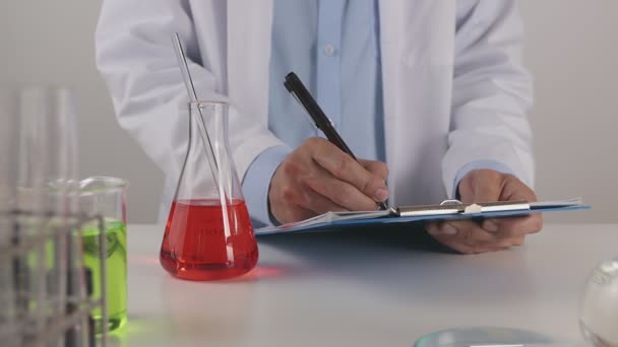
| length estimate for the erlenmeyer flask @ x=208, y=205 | 13.2 cm. |
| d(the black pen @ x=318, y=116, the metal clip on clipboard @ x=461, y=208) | 20.8 cm. |
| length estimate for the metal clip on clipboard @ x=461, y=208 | 10.0 cm. |
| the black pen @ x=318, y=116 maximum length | 15.2 cm. |
